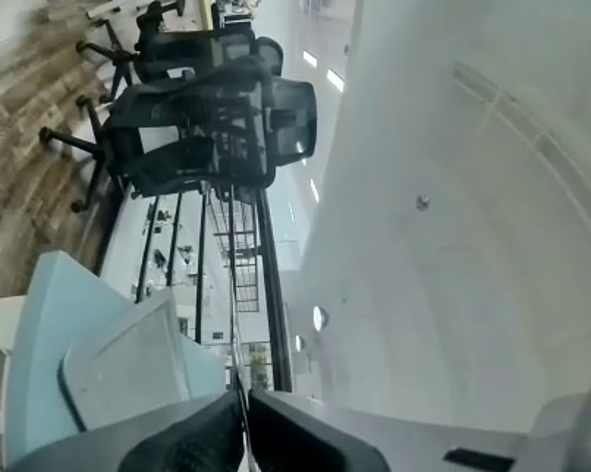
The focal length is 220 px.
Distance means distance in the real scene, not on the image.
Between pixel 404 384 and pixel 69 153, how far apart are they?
15.782 ft

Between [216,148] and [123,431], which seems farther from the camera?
[216,148]

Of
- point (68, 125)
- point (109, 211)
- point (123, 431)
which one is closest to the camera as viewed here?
point (123, 431)

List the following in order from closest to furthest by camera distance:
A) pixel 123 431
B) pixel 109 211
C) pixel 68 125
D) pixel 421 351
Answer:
pixel 123 431 < pixel 68 125 < pixel 109 211 < pixel 421 351

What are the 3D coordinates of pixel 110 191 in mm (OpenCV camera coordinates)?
(-1074, -326, 1058)

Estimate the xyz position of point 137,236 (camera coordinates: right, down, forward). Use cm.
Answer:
(-100.5, -3.4, 120.7)

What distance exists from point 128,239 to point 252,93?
1.06 metres

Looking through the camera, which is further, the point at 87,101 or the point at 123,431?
the point at 87,101

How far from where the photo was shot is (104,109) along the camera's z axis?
40.60 inches

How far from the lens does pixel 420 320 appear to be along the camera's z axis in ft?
10.51

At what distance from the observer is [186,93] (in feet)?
2.34

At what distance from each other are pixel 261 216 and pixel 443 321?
9.978 feet

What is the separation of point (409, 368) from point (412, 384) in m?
0.27

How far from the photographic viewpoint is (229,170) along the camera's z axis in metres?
0.88

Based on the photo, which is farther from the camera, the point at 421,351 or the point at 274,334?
the point at 421,351

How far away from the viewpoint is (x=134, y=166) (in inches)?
28.57

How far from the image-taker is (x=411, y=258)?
136.14 inches

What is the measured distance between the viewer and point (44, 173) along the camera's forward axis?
590mm

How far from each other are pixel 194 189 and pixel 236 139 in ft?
1.52

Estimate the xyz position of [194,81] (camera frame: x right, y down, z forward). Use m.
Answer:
(-0.331, -0.587, 0.707)

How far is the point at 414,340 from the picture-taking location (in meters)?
3.23

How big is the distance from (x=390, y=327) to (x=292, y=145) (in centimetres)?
382.3

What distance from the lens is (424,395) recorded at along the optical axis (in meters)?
2.79
